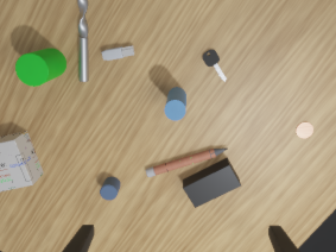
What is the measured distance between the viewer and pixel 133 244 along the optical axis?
1.770ft

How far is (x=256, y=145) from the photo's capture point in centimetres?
47.5

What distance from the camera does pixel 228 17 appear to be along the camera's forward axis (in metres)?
0.423

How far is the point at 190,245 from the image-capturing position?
1.753ft

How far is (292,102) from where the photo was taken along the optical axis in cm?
45.2

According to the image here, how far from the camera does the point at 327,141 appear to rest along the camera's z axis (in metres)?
0.467

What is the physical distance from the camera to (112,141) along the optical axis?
48.6cm

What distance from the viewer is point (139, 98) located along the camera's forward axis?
1.519 feet
